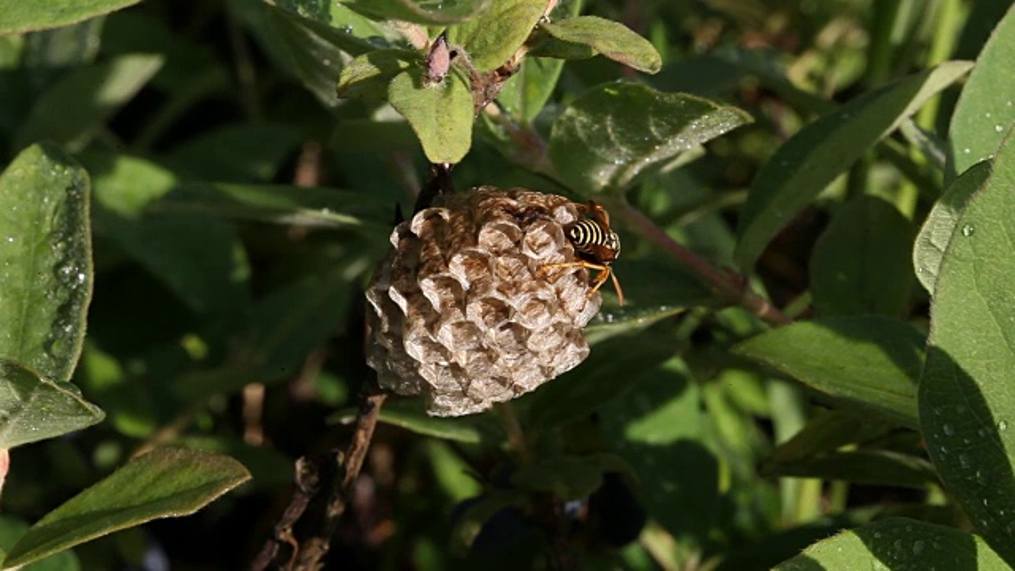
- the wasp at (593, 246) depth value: 30.8 cm.
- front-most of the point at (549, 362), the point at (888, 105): The point at (549, 362).
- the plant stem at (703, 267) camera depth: 38.1 cm.
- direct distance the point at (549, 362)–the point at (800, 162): 9.1 cm.
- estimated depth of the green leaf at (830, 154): 36.3 cm.
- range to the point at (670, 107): 32.9 cm.
